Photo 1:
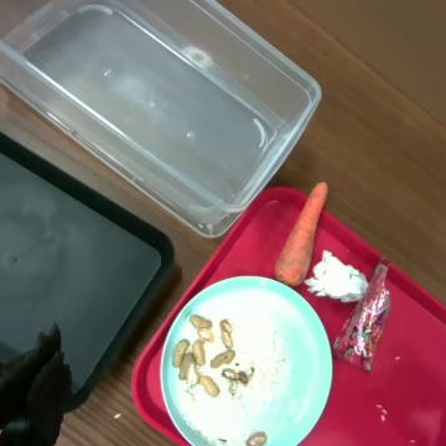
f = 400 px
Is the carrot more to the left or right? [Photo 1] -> Right.
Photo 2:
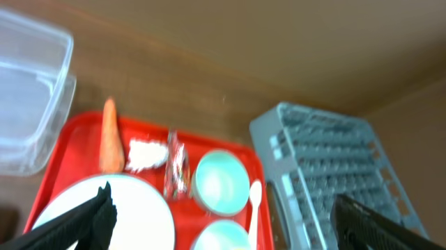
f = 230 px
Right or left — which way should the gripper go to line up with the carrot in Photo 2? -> Left.
